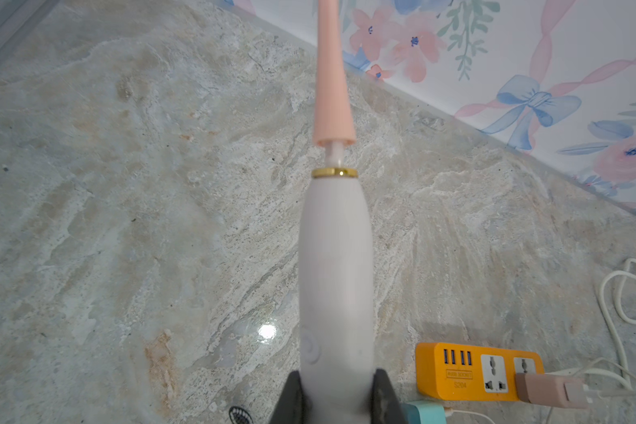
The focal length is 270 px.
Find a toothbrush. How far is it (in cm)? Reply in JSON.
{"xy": [334, 240], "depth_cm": 7.7}
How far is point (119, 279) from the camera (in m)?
0.22
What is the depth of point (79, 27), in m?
0.28
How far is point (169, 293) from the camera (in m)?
0.23
